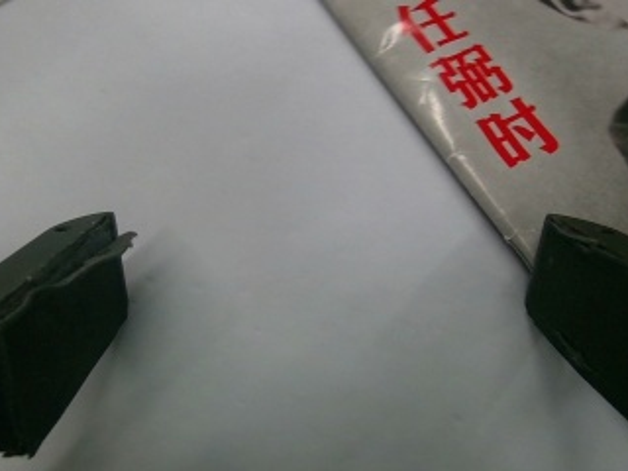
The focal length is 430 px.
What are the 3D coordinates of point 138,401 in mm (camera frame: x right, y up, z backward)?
(-38, -36, -90)

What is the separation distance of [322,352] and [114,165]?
0.07m

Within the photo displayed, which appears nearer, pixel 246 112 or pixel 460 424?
pixel 460 424

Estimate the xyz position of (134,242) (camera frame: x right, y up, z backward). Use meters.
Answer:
(-0.043, -0.002, -0.101)

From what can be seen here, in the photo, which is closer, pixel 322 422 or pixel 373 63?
pixel 322 422

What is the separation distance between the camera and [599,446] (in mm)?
91

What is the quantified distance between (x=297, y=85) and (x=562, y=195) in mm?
75

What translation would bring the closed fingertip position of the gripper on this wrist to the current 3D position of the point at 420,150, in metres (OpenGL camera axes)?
(0.022, 0.024, 0.000)

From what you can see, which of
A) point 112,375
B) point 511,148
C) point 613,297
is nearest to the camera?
point 613,297

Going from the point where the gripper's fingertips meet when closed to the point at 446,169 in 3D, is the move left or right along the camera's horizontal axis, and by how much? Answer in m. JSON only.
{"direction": "right", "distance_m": 0.028}

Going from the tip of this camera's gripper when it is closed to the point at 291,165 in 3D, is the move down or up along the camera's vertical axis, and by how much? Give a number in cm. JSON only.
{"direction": "up", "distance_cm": 2.0}

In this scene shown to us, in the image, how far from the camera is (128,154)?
0.11 metres

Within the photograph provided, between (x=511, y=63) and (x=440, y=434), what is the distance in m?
0.10

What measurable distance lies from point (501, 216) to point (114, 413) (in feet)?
0.33

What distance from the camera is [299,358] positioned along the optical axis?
94mm

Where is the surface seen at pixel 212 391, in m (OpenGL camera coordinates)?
(-0.022, -0.034, -0.091)

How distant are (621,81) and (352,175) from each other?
0.08m

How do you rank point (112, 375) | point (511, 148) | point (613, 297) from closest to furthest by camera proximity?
point (613, 297) → point (112, 375) → point (511, 148)

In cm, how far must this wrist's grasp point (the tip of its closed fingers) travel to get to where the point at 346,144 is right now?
2.6

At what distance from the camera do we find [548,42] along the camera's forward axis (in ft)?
0.40

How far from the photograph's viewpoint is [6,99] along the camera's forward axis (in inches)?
4.47

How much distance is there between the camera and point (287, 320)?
9.7 centimetres

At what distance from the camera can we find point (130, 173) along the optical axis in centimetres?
10.7

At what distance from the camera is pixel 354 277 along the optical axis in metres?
0.10

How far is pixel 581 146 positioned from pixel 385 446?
9.0cm

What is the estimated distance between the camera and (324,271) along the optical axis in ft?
0.33

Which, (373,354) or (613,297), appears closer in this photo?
(613,297)
